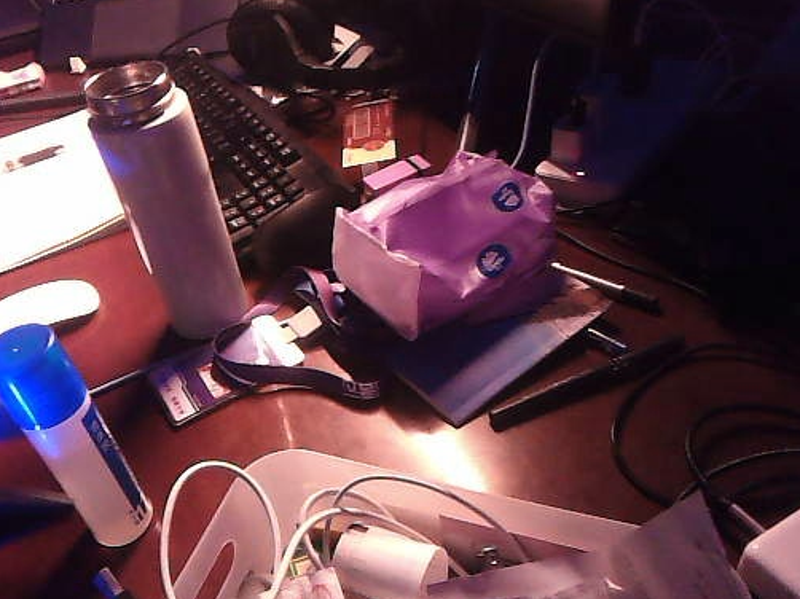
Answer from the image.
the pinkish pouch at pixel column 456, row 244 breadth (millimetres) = 105
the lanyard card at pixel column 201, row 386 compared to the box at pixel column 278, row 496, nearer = box
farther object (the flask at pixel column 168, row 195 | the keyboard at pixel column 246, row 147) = keyboard
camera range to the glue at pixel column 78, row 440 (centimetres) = 38.1
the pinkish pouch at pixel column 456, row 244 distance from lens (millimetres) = 488
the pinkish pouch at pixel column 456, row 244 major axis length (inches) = 6.2
